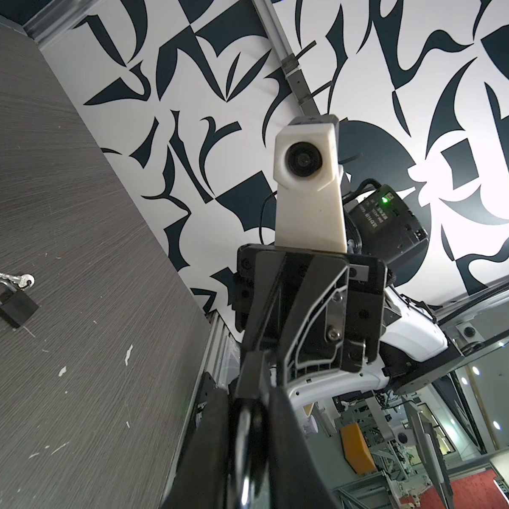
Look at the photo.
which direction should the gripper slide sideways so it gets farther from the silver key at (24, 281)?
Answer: right
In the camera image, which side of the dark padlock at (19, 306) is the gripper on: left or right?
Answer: right
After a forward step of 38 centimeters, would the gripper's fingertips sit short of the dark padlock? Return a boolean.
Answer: false
